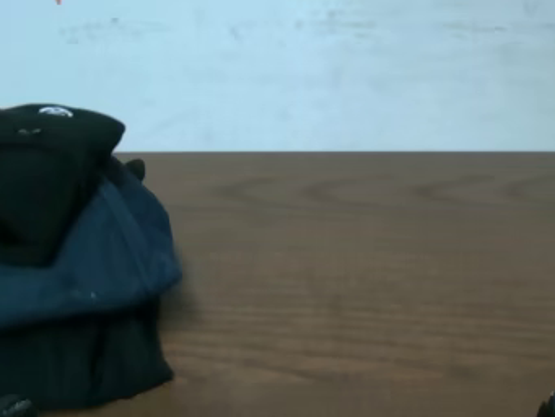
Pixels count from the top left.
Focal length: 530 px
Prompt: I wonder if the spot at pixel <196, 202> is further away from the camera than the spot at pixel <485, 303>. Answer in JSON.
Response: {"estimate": true}

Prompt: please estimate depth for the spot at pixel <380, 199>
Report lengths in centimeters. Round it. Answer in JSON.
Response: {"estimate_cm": 52}

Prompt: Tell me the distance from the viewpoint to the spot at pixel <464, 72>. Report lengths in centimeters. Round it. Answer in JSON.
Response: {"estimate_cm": 58}

